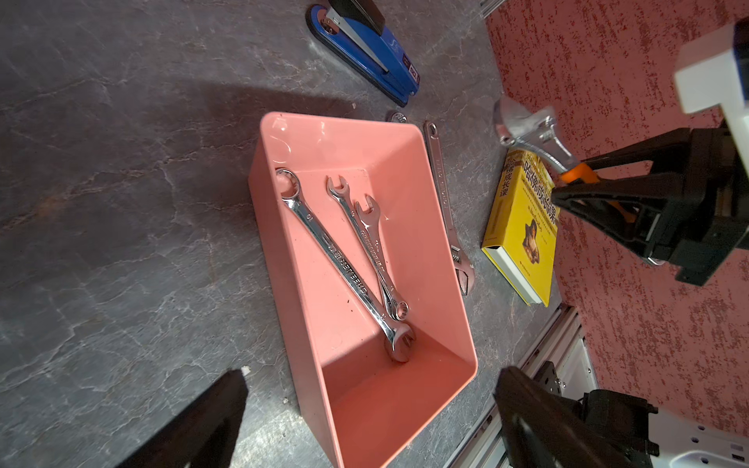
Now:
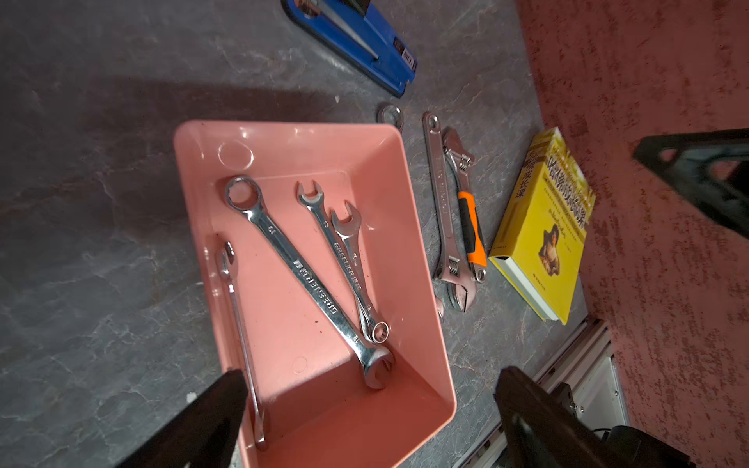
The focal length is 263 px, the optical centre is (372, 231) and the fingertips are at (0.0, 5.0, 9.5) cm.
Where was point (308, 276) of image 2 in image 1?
[341, 260]
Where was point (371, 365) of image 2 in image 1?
[396, 340]
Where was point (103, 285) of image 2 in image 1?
[167, 264]
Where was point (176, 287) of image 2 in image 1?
[229, 267]
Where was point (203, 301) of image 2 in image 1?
[252, 281]
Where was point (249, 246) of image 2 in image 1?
[289, 232]
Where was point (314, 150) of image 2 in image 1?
[343, 147]
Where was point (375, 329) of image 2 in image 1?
[398, 308]
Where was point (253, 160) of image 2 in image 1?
[291, 155]
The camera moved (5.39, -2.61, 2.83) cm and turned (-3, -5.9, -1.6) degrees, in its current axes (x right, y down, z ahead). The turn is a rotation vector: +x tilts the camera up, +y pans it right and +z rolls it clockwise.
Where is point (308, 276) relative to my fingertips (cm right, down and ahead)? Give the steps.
Same point in image 1: (341, 260)
Lens distortion: small
Without the rotation = (341, 260) rotated by (3, 5.9, 1.6) degrees = (368, 245)
Disparity in x = 368 − 308 = 60 px
Pixels from centre = 368 − 372 = -4 px
Depth = (focal length × move right − pixels from centre × move ahead) / disparity = (263 × 5.39 − (-4) × 2.83) / 60 = (1417.57 − (-11.32)) / 60 = 1428.89 / 60 = 23.8 cm
Right of the camera ≈ -5.8 cm
Down from the camera ≈ 3.8 cm
Offset = (right, down, depth) − fingertips = (-5.8, 3.8, 23.8) − (0.0, 5.0, 9.5) = (-5.8, -1.2, 14.3) cm
Is that point where the fingertips would close? no
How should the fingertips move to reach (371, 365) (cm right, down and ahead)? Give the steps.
Same point in image 1: (396, 340)
Lens distortion: small
Without the rotation = (396, 340) rotated by (3, 5.9, 1.6) degrees = (420, 327)
Disparity in x = 420 − 371 = 49 px
Pixels from centre = 420 − 372 = 48 px
Depth = (focal length × move right − pixels from centre × move ahead) / disparity = (263 × 5.39 − 48 × 2.83) / 49 = (1417.57 − 135.84) / 49 = 1281.73 / 49 = 26.2 cm
Right of the camera ≈ -0.1 cm
Down from the camera ≈ 12.4 cm
Offset = (right, down, depth) − fingertips = (-0.1, 12.4, 26.2) − (0.0, 5.0, 9.5) = (-0.1, 7.4, 16.7) cm
Is that point where the fingertips would close? no
